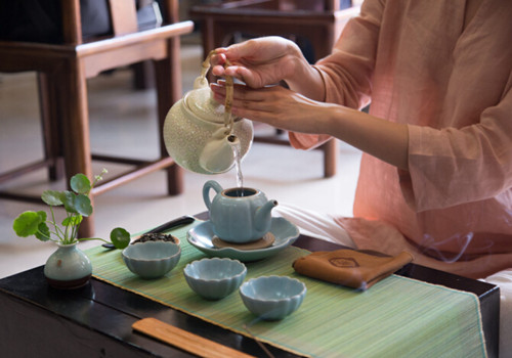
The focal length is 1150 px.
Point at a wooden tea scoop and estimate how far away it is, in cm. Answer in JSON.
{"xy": [162, 228], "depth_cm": 170.6}
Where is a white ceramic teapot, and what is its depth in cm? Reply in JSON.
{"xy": [206, 130], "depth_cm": 158.8}
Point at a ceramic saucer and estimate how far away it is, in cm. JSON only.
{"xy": [278, 245], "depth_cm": 156.3}
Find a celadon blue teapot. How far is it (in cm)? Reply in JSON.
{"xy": [238, 213], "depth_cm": 154.9}
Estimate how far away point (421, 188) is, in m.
1.63
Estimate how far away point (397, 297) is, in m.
1.46
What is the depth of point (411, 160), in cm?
161.2
